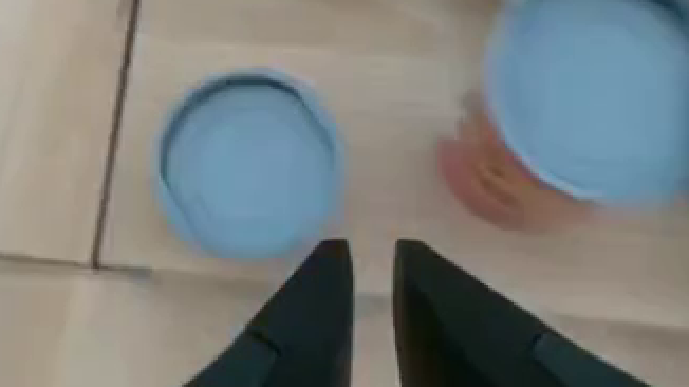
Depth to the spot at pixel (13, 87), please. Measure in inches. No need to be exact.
About 12 inches.
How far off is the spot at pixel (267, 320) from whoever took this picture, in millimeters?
About 79 millimeters.
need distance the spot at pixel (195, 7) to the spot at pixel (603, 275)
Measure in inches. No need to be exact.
About 7 inches.
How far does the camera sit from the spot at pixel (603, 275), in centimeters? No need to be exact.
About 26 centimeters.
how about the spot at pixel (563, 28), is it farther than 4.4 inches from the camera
Yes.
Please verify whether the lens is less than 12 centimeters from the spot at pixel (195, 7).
No.
